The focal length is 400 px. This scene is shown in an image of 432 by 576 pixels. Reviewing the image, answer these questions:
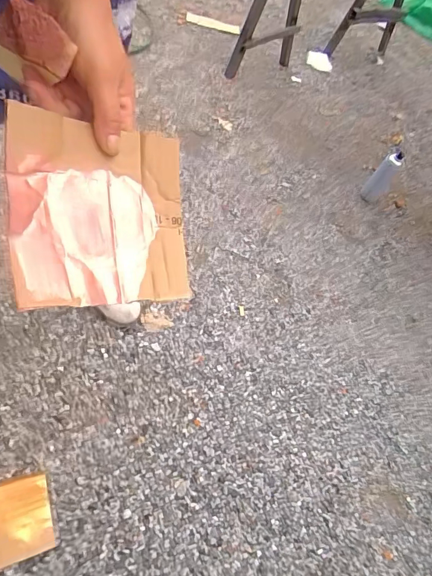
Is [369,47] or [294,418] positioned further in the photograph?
[369,47]

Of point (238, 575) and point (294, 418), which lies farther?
point (294, 418)

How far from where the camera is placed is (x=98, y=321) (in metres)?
0.90

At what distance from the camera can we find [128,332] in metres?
0.90

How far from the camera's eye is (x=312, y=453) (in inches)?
32.50

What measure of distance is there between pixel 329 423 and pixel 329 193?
735 mm

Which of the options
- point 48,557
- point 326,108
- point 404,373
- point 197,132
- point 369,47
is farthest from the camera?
point 369,47

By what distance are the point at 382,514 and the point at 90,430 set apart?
2.104ft

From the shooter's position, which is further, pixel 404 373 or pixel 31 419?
pixel 404 373

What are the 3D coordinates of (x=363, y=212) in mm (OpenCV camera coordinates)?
(498, -248, 1301)

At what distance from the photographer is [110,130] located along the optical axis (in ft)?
1.17

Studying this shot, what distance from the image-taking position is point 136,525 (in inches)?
27.35

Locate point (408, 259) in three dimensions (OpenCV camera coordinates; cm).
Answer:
(62.0, -8.7, 122.2)

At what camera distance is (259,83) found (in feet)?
4.90

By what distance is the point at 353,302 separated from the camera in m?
1.08

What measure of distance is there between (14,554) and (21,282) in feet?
1.88

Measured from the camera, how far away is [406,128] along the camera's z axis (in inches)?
59.49

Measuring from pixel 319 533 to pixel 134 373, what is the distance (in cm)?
50.3

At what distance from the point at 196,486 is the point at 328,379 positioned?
396 millimetres

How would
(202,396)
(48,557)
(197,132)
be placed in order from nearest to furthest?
(48,557), (202,396), (197,132)

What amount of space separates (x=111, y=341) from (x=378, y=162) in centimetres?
105.1

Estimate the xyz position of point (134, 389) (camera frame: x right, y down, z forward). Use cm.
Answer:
(-16.7, 21.6, 83.1)

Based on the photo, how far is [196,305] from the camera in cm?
97.1
